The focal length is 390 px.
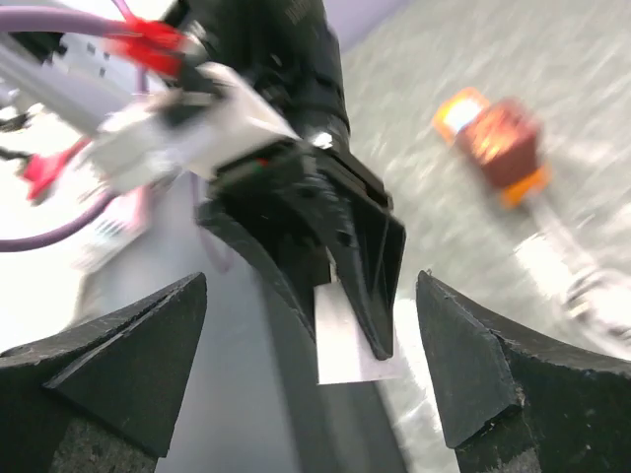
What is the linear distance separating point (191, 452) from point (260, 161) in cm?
46.6

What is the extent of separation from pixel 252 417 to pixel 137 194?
21.40 inches

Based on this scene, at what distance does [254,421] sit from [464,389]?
1.407 ft

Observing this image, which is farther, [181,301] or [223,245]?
[223,245]

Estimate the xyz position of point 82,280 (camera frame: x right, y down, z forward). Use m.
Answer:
(-0.548, 0.105, 0.876)

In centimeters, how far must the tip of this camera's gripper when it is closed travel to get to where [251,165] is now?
6.4

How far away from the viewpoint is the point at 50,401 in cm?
6.6

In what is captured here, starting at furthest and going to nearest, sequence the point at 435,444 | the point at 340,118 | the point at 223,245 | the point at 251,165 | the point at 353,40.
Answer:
the point at 353,40
the point at 223,245
the point at 435,444
the point at 340,118
the point at 251,165

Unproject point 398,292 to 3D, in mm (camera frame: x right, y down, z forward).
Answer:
(87, 66, 444)

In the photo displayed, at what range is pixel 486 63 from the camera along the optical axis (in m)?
0.528

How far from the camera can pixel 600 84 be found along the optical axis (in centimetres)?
42.6

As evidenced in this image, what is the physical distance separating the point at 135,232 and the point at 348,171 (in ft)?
2.313

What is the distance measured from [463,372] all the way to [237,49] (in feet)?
0.626

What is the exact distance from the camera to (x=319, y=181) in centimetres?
17.1

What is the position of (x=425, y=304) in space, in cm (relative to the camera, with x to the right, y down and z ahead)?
(3.6, 2.4, 13.4)

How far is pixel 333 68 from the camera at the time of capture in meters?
0.239

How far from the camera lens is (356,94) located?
0.652m

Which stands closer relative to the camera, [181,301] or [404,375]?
[181,301]

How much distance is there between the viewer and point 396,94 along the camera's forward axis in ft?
1.959

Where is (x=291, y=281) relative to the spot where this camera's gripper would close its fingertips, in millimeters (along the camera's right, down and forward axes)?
(-13, 8, 72)

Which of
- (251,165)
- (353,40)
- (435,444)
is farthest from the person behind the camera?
(353,40)

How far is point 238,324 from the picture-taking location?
1.809ft

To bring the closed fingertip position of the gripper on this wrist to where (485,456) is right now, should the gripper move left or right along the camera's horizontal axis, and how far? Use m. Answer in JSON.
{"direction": "right", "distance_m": 0.041}

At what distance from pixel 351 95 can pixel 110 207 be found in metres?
0.501

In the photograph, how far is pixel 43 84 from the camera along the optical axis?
578mm

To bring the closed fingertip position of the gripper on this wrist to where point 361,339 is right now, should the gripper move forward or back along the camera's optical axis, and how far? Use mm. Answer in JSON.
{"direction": "forward", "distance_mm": 60}

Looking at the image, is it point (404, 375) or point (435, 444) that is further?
point (404, 375)
